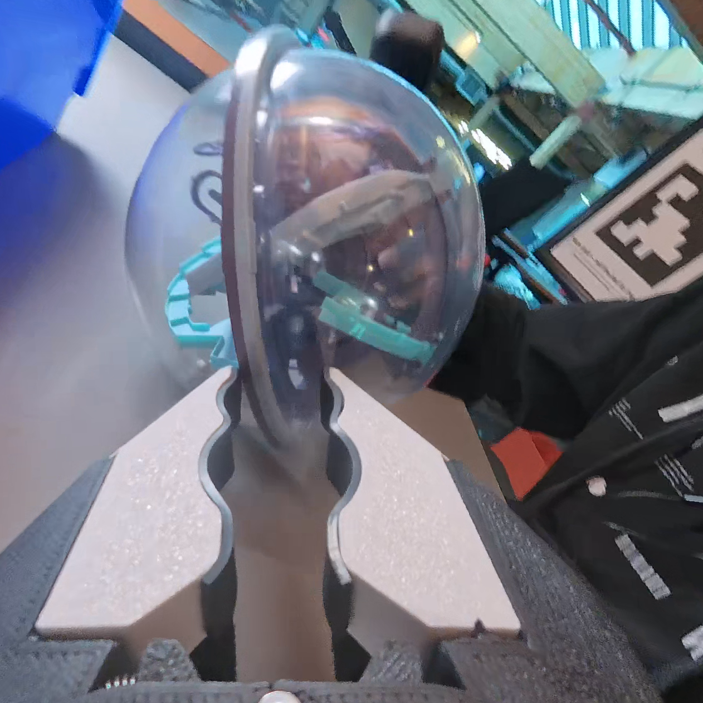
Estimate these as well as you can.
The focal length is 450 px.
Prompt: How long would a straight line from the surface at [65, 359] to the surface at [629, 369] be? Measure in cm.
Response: 47.0 cm.

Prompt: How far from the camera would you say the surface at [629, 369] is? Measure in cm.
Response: 46.2 cm.

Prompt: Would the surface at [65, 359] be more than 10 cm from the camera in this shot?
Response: Yes.

